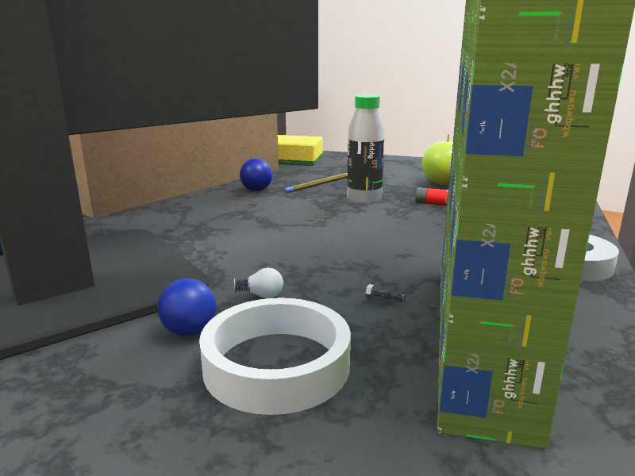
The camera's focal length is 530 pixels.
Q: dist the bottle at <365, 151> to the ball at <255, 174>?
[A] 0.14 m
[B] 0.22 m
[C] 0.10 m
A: A
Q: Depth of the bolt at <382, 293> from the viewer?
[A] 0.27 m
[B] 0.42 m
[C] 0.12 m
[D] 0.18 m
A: B
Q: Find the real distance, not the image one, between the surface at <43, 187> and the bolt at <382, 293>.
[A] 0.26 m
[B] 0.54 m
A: A
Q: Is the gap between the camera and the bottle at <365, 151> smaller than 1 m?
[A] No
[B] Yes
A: B
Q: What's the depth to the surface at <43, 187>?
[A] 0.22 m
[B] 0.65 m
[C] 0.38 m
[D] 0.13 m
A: C
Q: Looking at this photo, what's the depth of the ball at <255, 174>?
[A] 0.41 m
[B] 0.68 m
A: B
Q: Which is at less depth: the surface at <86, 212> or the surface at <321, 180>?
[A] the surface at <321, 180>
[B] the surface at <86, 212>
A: B
